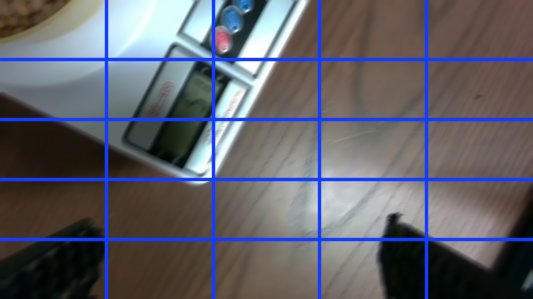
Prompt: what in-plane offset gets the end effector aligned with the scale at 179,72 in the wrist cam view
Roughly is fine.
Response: 39 mm left, 28 mm up

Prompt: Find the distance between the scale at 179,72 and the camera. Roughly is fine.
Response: roughly 181 mm

